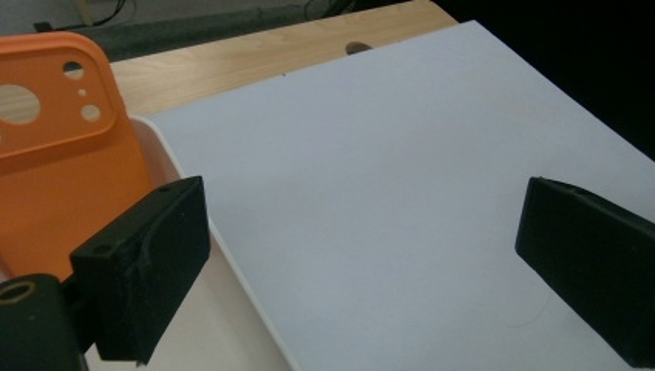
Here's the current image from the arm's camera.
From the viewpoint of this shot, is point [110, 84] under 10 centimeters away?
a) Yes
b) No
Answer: b
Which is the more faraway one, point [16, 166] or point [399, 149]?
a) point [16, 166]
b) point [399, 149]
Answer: b
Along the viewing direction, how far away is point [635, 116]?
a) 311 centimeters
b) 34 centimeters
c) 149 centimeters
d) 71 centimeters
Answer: d
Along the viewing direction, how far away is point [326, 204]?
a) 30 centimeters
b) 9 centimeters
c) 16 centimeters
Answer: a
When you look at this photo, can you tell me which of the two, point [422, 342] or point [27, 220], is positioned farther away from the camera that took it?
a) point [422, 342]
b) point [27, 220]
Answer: a
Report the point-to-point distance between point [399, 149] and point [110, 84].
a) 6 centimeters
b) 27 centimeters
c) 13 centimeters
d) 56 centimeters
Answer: b
